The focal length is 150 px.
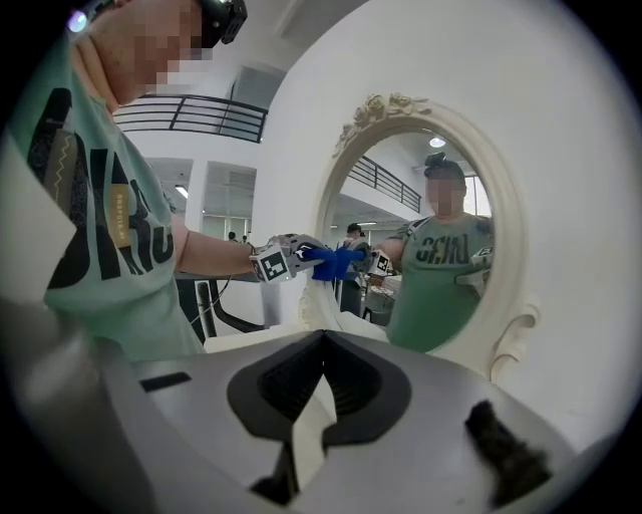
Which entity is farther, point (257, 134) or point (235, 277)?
point (257, 134)

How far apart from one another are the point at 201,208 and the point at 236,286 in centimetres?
173.0

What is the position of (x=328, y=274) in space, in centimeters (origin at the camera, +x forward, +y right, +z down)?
(43.8, 1.5, 5.3)

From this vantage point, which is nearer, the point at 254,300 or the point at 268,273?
the point at 268,273

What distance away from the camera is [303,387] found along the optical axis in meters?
0.078

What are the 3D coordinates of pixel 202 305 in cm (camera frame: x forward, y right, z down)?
(62.5, -61.1, 24.9)

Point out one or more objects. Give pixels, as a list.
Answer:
- mirror (433, 252)

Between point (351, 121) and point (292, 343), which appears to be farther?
point (351, 121)

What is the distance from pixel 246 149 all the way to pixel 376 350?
291.6 centimetres

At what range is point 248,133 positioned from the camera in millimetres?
2055

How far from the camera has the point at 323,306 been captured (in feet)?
1.615

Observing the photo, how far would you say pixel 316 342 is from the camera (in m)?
0.093

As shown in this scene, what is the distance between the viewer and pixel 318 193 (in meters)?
0.486

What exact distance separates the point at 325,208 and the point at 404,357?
48.5 centimetres

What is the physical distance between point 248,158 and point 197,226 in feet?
4.331

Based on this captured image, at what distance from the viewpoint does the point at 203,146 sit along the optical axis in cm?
160.5

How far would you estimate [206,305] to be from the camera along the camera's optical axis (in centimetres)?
63.6

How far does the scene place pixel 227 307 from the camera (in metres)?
0.708
